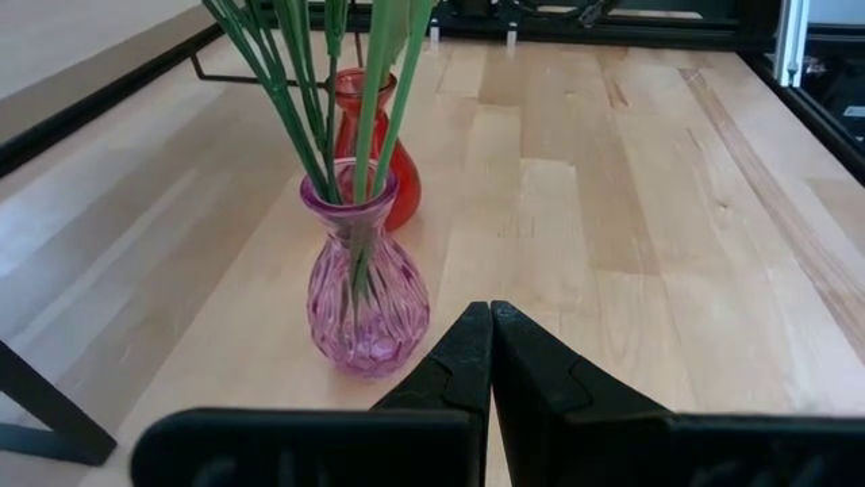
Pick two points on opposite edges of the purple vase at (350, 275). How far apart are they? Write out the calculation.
Physical span ≈ 5.1 cm
Edges: (310, 278), (418, 272)
Span in pixels = √((418 − 310)² + (278 − 272)²) = 108 px
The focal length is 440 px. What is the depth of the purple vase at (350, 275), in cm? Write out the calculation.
Depth = focal length × physical span ÷ span in pixels = 440 × 5.1 ÷ 108 = 20.8 cm
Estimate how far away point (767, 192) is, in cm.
35.6
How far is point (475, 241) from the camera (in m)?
0.314
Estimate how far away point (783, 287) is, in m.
0.282
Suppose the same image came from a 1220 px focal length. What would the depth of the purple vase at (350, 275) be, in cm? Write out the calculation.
Depth = focal length × physical span ÷ span in pixels = 1220 × 5.1 ÷ 108 = 57.6 cm
